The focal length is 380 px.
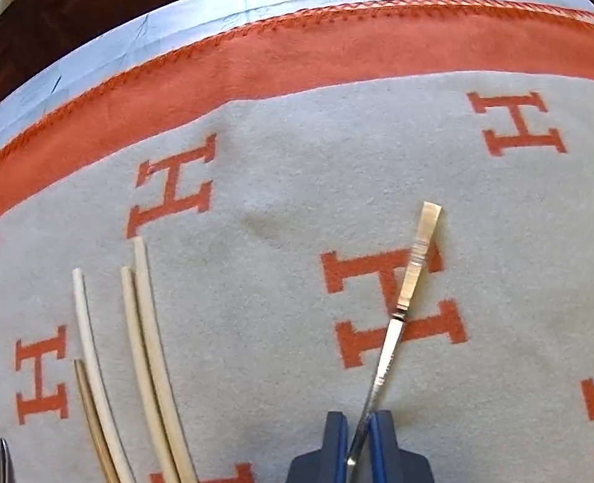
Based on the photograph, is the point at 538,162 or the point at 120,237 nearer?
the point at 538,162

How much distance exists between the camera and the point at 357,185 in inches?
6.21

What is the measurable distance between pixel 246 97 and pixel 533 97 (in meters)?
0.156

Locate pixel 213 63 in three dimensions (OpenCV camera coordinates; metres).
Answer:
(-0.055, -0.115, 0.217)

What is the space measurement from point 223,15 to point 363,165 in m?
0.201

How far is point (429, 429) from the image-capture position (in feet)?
0.363

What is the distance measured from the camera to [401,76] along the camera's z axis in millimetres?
186

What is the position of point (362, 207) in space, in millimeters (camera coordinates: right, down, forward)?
(26, -14, 153)

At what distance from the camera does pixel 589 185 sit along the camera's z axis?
0.141m

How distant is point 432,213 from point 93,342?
0.517 ft

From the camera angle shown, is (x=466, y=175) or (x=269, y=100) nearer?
(x=466, y=175)

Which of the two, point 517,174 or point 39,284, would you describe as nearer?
point 517,174

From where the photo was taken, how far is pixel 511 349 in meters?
0.117

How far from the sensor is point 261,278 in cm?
14.6

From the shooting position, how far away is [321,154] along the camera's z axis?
0.168 m

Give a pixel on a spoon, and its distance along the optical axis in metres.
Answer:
(405, 302), 0.132 metres

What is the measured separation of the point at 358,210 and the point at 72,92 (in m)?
0.270

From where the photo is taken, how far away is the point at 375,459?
85 mm
